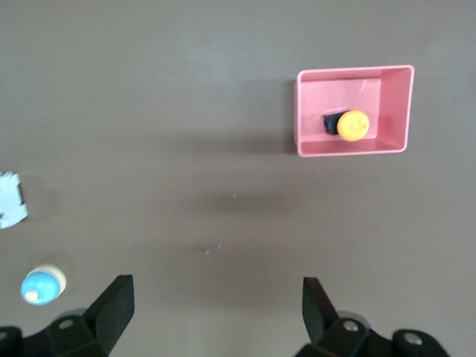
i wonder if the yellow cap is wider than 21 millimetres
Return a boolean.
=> True
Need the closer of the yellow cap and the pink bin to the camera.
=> The yellow cap
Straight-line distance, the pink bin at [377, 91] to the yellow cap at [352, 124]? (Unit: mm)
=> 110 millimetres
